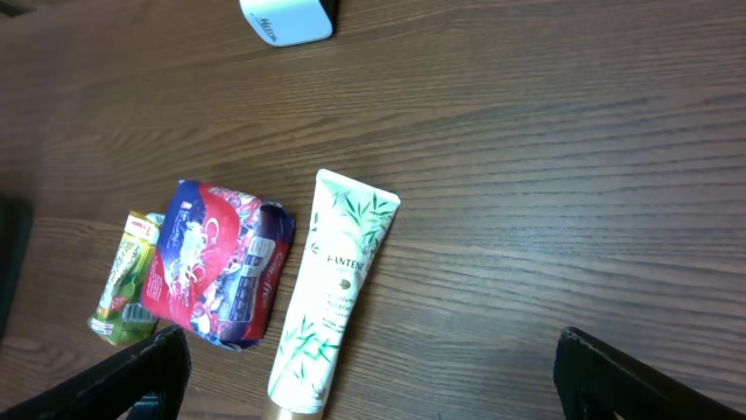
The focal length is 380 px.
An arrow drawn on the photo from the packet @ (229, 229) to the tube points which way horizontally, right or left?

Right.

After mirroring the image horizontally, which of the two has the smaller x coordinate, the packet @ (229, 229) or the tube?

The tube.

